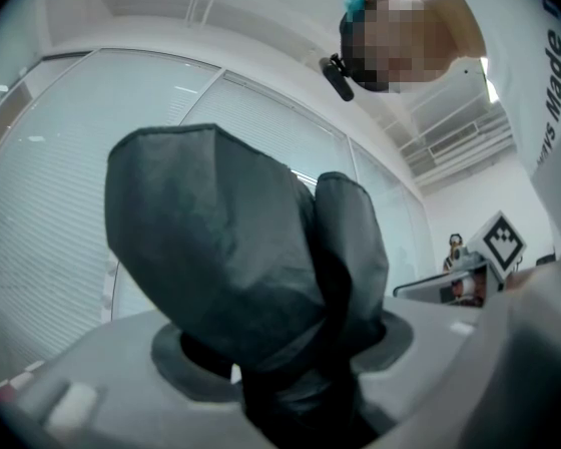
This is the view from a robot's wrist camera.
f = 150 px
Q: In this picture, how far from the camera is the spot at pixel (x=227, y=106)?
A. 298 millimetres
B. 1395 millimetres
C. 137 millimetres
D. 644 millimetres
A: D. 644 millimetres
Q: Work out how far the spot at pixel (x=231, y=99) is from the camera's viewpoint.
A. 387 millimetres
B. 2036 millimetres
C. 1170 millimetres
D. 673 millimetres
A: D. 673 millimetres
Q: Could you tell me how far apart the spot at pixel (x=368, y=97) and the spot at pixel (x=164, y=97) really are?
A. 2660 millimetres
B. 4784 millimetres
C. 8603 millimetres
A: A. 2660 millimetres
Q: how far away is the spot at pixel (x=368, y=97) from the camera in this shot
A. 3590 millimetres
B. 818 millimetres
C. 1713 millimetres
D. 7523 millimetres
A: C. 1713 millimetres
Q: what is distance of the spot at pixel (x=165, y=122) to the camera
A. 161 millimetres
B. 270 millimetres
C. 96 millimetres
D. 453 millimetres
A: D. 453 millimetres
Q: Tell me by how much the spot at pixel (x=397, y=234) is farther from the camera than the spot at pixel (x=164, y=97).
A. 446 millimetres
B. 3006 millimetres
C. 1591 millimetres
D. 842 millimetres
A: D. 842 millimetres
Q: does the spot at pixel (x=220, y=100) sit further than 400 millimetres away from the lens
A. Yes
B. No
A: A. Yes
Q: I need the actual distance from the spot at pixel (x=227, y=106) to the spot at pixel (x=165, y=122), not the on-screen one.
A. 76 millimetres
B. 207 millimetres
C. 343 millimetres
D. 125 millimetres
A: C. 343 millimetres
